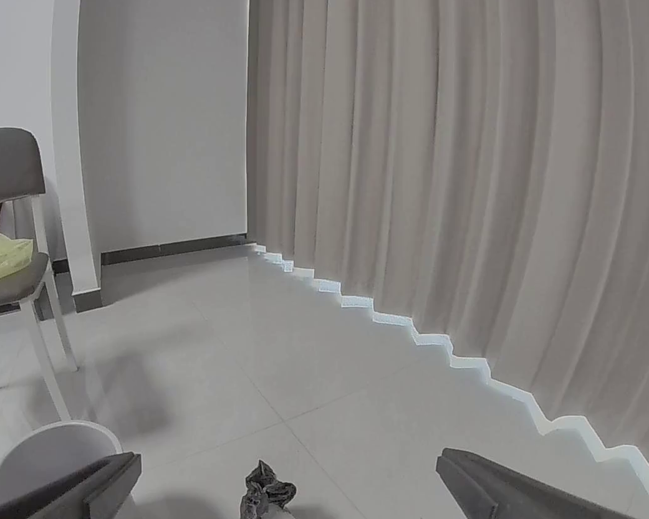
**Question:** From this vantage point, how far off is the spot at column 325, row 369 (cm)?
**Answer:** 103.8 cm.

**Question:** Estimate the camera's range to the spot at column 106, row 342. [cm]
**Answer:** About 105.7 cm.

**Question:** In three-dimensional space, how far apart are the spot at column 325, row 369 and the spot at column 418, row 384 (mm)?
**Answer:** Around 308 mm, point to point.

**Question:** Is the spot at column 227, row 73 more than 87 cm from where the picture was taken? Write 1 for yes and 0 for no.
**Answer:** 1

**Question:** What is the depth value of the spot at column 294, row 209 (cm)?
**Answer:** The camera is 194.3 cm from the spot at column 294, row 209.

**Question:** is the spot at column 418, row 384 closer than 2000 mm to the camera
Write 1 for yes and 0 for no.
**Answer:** 1

